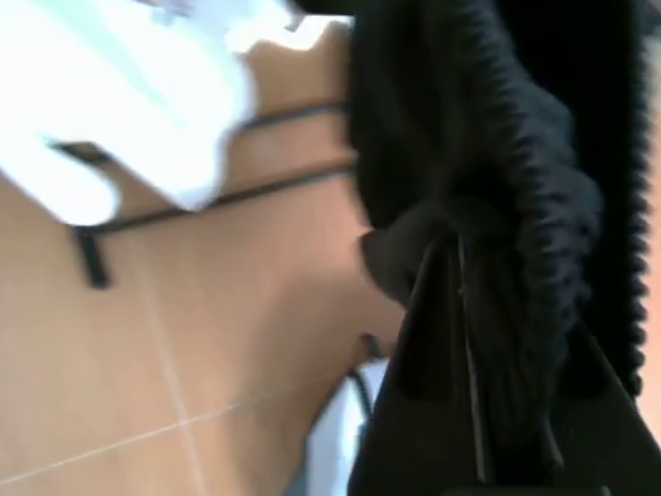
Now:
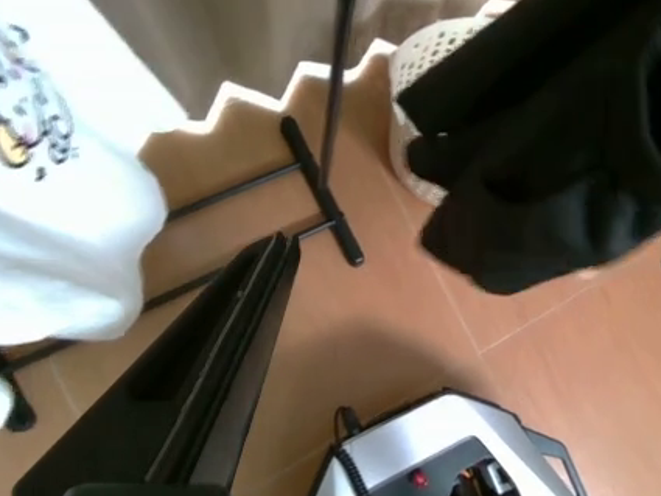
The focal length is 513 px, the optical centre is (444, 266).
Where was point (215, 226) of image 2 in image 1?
[294, 141]
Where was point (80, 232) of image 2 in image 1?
[182, 92]
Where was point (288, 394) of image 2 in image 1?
[333, 311]
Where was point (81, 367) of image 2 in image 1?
[154, 247]
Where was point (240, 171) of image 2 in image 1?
[326, 94]
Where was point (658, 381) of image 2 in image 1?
out of view
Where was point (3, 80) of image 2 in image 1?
out of view
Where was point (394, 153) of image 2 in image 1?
hidden
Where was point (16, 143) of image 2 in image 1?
out of view
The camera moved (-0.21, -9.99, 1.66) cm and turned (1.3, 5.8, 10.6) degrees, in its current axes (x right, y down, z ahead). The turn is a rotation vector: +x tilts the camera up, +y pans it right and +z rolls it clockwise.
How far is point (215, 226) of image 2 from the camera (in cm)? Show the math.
In image 1: (294, 141)
Lens distortion: small
With the camera's turn undone = (294, 141) rotated by (-1.3, -5.8, -10.6) degrees = (216, 184)
Disparity in y = 184 - 226 = -42 px
Pixels from centre = 184 - 266 = -82 px
Depth = (focal length × move down - pixels from centre × move ahead) / disparity = (513 × (-9.99) - (-82) × 1.66) / (-42) = (-5124.87 - (-136.12)) / (-42) = -4988.75 / (-42) = 118.8 cm
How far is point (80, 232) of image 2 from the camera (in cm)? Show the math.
In image 1: (182, 92)
Lens distortion: small
With the camera's turn undone = (182, 92) rotated by (-1.3, -5.8, -10.6) degrees = (86, 153)
Disparity in y = 153 - 232 = -79 px
Pixels from centre = 153 - 266 = -113 px
Depth = (focal length × move down - pixels from centre × move ahead) / disparity = (513 × (-9.99) - (-113) × 1.66) / (-79) = (-5124.87 - (-187.58)) / (-79) = -4937.29 / (-79) = 62.5 cm
